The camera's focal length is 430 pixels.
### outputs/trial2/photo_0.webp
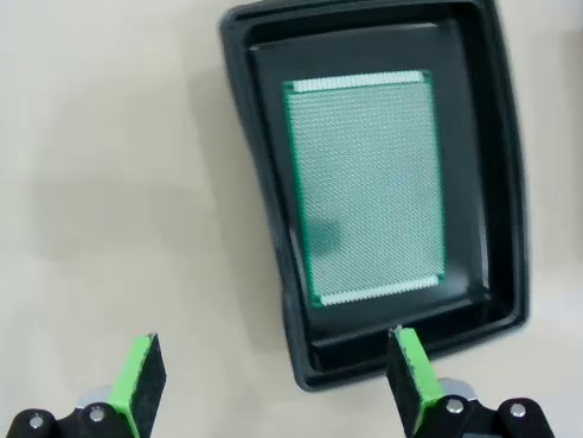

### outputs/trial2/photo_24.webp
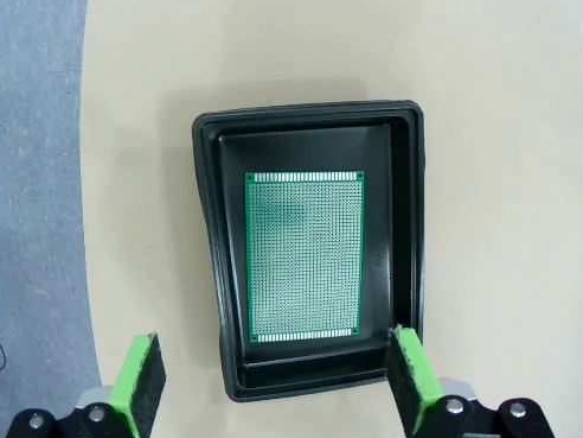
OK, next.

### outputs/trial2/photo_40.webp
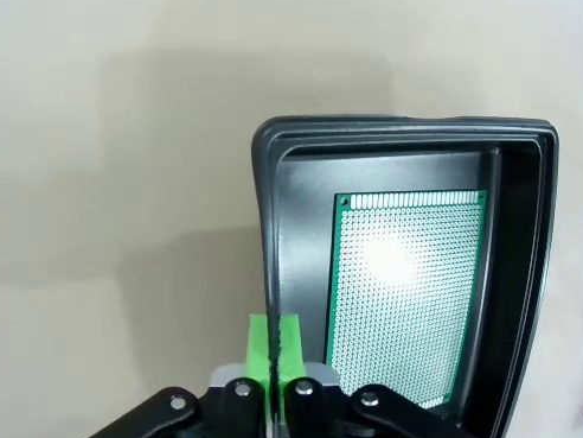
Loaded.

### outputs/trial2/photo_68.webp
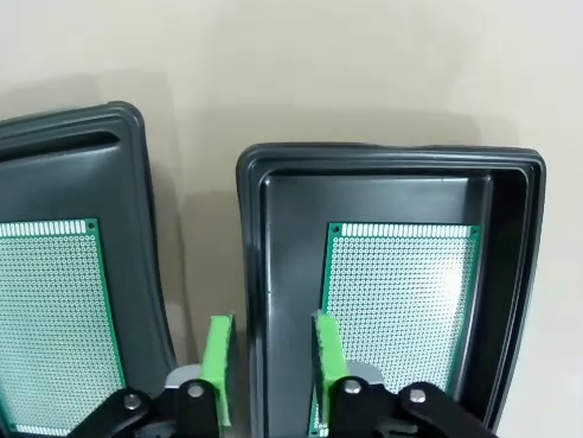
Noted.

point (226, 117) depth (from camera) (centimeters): 17.2
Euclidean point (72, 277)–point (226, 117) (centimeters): 9.7
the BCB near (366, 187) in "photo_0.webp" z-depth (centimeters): 22.3
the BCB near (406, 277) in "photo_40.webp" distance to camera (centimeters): 16.6
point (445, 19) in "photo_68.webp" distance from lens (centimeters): 17.9
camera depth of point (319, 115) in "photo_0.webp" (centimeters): 21.3
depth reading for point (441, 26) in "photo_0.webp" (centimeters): 20.8
